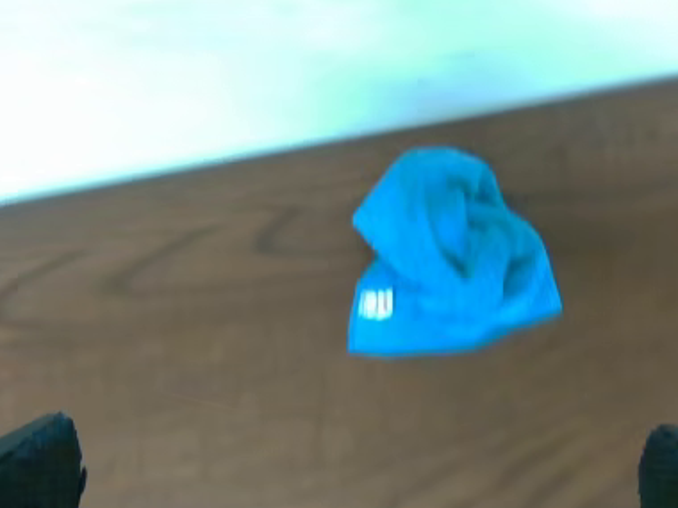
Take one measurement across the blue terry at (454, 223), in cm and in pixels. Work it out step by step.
Real span ≈ 16.2 cm
Endpoints: (454, 150), (454, 352)
Span in pixels = 352 − 150 = 202 px
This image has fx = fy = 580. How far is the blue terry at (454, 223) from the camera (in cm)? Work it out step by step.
Depth = focal length × real span / span in pixels = 580 × 16.2 / 202 = 46.5 cm
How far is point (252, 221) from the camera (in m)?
0.524
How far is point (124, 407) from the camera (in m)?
0.457
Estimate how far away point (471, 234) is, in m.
0.447
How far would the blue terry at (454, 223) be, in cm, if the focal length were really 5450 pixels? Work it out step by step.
Depth = focal length × real span / span in pixels = 5450 × 16.2 / 202 = 437.1 cm
